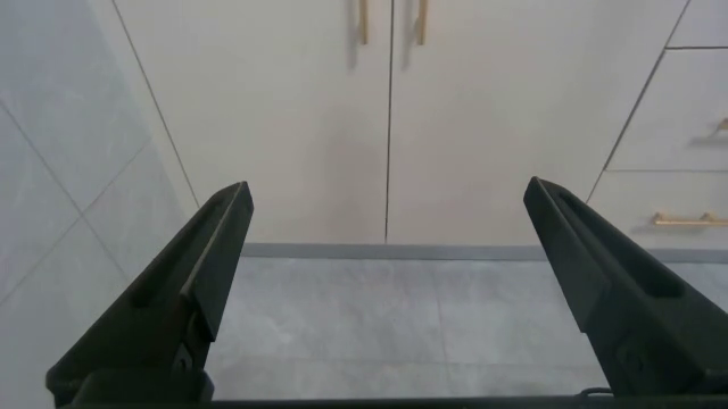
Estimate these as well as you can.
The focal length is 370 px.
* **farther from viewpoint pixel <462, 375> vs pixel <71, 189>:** pixel <462, 375>
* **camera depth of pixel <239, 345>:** 79.6 cm
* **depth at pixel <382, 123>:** 64.7 cm
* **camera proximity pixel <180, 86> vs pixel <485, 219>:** pixel <180, 86>
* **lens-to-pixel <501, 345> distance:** 78.0 cm
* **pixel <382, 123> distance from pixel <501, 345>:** 53.2 cm
